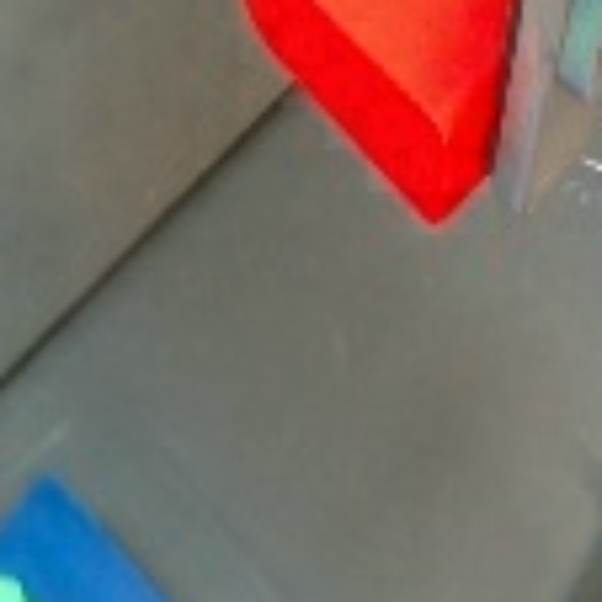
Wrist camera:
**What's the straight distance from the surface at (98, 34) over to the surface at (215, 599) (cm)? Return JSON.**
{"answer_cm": 17.8}

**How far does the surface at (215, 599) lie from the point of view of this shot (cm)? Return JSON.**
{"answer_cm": 31.2}

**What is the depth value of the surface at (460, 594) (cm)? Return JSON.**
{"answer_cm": 30.7}

